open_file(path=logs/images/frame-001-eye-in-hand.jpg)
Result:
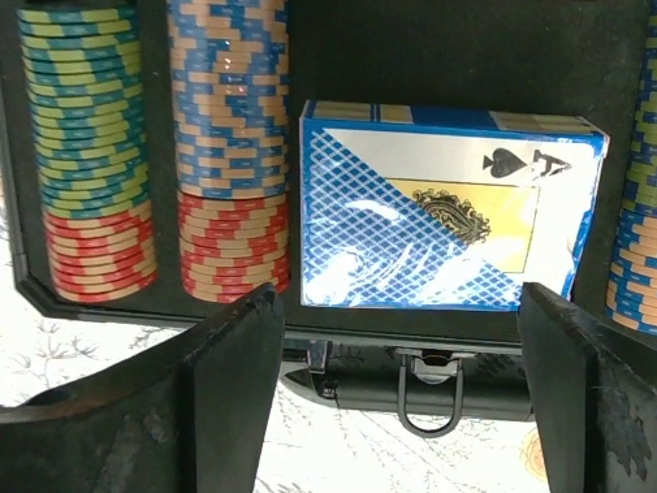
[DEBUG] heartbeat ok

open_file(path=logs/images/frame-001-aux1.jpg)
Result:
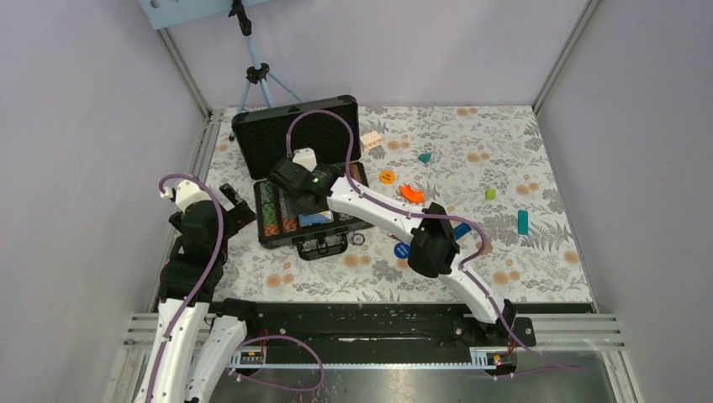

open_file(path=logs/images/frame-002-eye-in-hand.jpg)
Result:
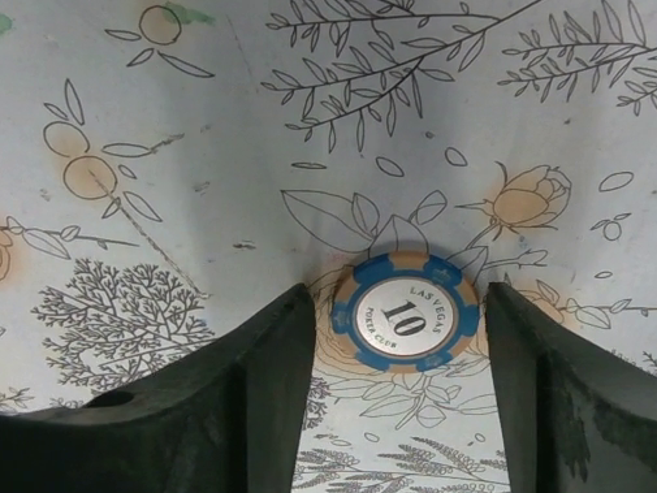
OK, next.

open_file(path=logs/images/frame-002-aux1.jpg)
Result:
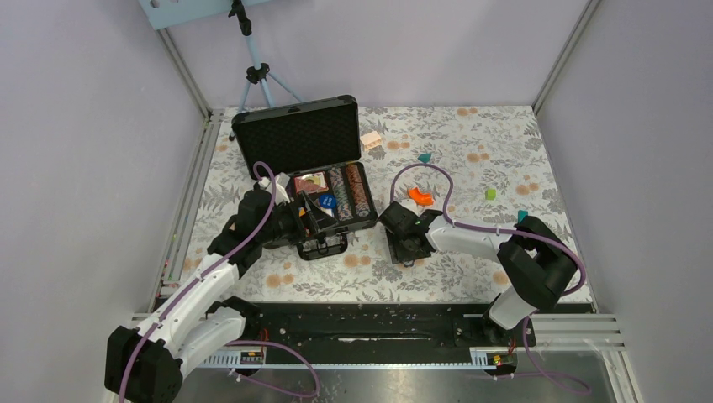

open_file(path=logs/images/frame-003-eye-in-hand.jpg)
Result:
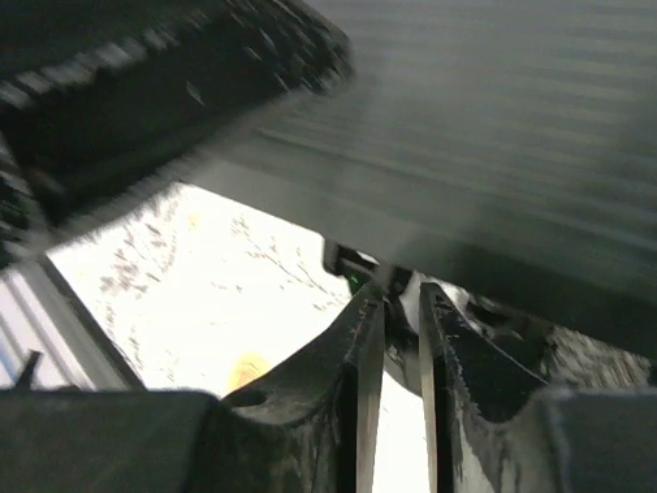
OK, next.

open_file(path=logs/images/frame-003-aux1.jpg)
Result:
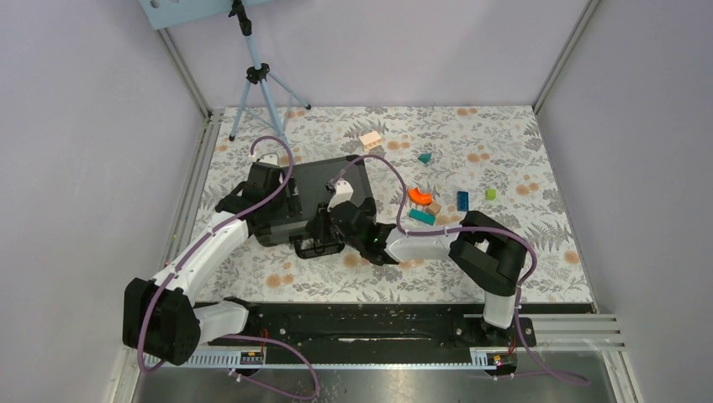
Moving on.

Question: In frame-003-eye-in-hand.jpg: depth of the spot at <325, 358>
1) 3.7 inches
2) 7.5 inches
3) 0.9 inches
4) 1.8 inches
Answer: 1

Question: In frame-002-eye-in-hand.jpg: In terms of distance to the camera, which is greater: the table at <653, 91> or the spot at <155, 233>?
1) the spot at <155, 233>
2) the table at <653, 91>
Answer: 1

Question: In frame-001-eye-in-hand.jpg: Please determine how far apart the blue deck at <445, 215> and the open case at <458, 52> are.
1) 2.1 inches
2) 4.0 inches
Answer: 1

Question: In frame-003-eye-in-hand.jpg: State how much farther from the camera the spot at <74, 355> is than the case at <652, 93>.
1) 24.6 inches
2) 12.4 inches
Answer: 2

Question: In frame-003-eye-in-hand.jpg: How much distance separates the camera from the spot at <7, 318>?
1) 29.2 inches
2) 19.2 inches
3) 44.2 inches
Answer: 2

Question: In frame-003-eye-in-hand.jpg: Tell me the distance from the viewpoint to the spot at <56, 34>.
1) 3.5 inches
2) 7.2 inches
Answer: 1

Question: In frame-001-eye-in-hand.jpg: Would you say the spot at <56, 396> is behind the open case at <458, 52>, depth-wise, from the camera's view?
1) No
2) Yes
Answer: 1

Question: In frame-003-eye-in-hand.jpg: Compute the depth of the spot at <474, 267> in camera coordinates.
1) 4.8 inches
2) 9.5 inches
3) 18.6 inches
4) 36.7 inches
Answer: 1

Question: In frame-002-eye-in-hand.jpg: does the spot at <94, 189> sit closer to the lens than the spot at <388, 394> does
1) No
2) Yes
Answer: 2

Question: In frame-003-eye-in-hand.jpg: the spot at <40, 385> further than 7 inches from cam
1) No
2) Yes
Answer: 2

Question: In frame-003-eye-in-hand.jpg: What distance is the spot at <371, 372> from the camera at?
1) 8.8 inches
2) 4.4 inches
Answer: 2

